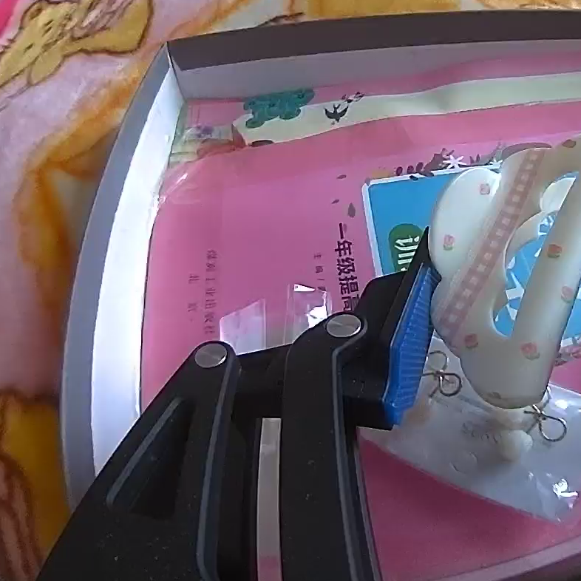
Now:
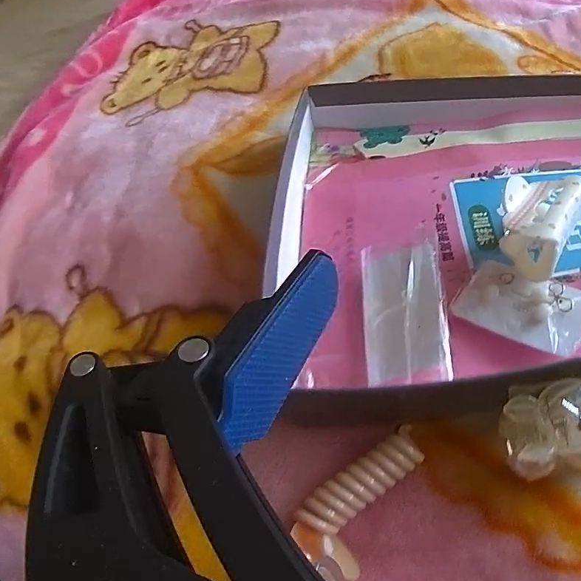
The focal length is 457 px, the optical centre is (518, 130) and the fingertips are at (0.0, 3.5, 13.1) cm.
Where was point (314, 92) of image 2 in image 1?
[184, 47]
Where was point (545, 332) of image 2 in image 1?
[520, 478]
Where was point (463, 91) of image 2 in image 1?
[395, 35]
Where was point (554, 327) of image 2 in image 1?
[534, 469]
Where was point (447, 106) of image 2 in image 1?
[371, 58]
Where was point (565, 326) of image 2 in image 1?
[554, 466]
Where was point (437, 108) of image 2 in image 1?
[358, 61]
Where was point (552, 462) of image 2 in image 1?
out of view
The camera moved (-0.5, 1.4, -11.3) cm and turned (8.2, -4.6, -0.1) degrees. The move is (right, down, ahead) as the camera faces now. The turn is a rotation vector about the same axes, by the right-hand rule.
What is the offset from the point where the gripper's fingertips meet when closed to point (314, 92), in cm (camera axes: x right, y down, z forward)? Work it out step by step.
Same point in image 1: (184, 47)
Lens distortion: too large to triangulate
Estimated depth ≈ 30.6 cm
Right of the camera ≈ -14.7 cm
Down from the camera ≈ -2.7 cm
From the fingertips = (right, down, depth) - fingertips = (-14.7, -2.7, 30.6) - (0.0, 3.5, 13.1) = (-14.7, -6.2, 17.5) cm
Between the fingers? no
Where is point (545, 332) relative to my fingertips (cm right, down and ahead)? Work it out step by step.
Same point in image 1: (520, 478)
Lens distortion: too large to triangulate
Estimated depth ≈ 19.4 cm
Right of the camera ≈ 1.2 cm
Down from the camera ≈ 9.2 cm
From the fingertips = (right, down, depth) - fingertips = (1.2, 9.2, 19.4) - (0.0, 3.5, 13.1) = (1.2, 5.7, 6.3) cm
Between the fingers? no
